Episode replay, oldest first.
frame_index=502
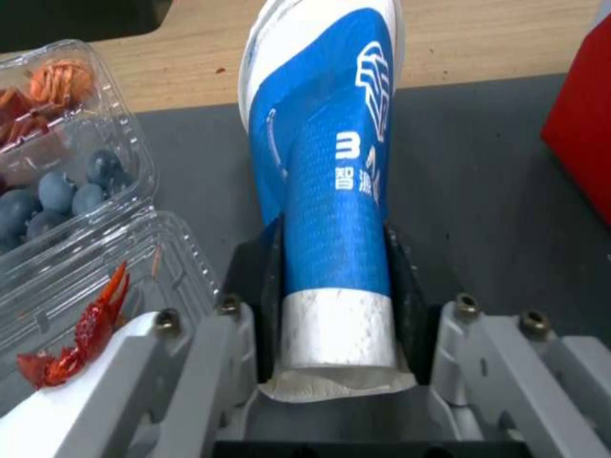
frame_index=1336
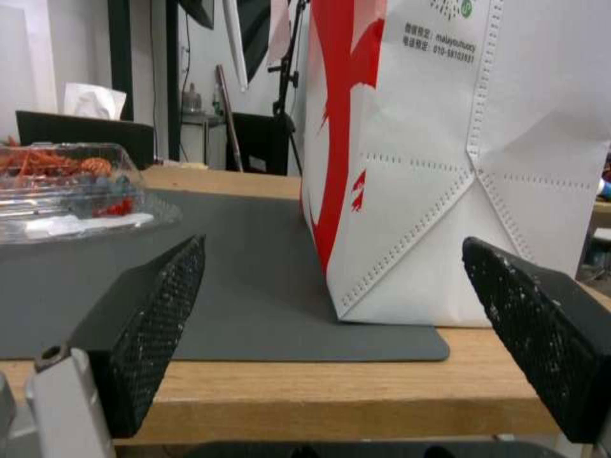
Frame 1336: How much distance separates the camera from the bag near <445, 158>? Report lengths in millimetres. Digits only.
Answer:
216
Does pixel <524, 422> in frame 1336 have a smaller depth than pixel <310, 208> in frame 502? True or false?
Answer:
false
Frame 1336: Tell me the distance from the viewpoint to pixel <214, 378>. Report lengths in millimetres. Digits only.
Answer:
169
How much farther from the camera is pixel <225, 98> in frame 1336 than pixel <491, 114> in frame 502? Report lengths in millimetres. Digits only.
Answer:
2343
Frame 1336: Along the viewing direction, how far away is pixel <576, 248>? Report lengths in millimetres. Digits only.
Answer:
234
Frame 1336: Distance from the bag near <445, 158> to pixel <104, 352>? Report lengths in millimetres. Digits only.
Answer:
213
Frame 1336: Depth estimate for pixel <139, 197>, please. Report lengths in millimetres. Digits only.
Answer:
436
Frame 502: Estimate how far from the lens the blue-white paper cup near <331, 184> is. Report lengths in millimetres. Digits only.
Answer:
115
